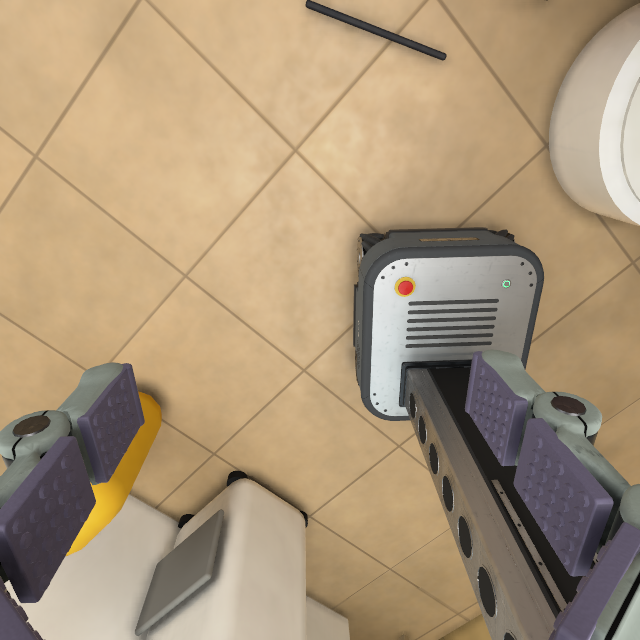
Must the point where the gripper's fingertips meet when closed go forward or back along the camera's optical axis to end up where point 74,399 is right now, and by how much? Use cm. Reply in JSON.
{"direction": "back", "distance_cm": 2.5}

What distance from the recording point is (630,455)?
1.524 m

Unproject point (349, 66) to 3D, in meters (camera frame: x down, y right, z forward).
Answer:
(-0.590, 0.069, 0.989)

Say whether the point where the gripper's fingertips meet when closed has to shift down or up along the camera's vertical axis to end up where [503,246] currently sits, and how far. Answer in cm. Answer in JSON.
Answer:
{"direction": "up", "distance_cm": 18.3}

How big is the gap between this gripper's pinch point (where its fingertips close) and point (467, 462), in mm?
694

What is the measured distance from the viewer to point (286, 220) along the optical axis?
1.130m

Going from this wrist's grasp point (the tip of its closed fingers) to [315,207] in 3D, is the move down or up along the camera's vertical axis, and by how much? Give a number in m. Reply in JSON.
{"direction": "up", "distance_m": 0.318}

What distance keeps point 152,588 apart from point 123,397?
1.485 metres

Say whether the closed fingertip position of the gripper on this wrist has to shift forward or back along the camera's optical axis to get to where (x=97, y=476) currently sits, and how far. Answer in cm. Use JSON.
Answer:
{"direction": "back", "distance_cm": 2.4}

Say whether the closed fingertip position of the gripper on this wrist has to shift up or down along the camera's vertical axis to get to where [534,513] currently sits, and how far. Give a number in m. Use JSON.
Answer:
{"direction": "down", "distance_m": 0.025}

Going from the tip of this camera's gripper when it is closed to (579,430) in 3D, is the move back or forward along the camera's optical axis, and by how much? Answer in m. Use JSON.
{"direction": "back", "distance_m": 0.039}

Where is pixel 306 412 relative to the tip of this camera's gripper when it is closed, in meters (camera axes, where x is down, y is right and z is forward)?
(0.282, -0.039, 1.253)

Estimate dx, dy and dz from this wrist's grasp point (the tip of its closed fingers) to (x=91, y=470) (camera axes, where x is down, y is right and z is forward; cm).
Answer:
(1.9, -5.6, -2.5)

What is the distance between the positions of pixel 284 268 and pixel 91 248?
20.43 inches

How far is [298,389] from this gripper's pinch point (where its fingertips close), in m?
1.233

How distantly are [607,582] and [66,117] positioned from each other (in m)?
1.258

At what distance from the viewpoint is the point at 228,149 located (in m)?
1.053

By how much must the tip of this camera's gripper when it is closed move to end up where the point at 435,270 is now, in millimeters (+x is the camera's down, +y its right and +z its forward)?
(-131, 261, 805)

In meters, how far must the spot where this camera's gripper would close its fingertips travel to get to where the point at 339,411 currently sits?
1.289

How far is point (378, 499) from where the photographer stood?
1566 mm
